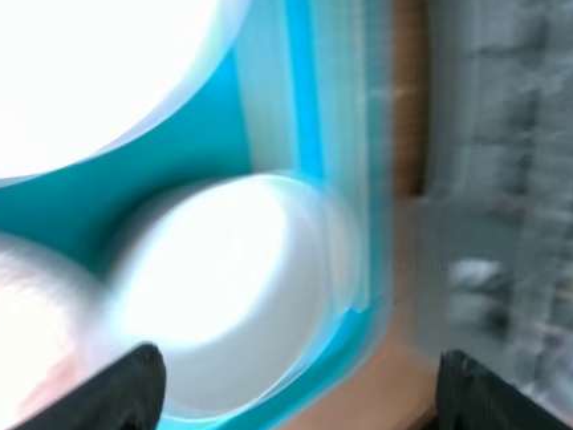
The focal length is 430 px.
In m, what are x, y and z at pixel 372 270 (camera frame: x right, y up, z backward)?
(0.065, -0.042, -0.327)

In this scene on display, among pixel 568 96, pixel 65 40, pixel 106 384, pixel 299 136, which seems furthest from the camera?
pixel 568 96

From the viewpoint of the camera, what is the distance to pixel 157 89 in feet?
0.596

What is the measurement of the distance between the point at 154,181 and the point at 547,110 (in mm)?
235

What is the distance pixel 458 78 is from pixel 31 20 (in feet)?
0.730

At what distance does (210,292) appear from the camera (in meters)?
0.237

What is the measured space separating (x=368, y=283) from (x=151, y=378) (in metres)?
0.256

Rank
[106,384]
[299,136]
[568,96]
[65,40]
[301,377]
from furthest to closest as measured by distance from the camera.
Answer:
[301,377], [568,96], [299,136], [65,40], [106,384]

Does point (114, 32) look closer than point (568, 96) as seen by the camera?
Yes

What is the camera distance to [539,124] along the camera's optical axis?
258 mm

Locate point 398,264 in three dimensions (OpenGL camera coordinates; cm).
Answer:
(9.1, -4.0, -34.6)

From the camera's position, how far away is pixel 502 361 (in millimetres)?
315

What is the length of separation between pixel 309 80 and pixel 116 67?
0.348 feet

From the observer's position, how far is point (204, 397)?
221 millimetres

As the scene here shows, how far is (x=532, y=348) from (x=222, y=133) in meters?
0.311

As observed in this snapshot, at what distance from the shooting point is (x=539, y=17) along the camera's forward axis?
228 mm

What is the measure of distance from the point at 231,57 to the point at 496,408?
186 millimetres

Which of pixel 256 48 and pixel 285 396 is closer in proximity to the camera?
pixel 256 48

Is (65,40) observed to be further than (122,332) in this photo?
No

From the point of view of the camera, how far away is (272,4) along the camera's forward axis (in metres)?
0.213

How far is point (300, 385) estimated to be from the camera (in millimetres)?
312

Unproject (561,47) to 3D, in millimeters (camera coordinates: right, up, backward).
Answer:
(163, 99, -246)

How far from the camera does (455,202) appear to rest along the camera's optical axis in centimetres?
29.3
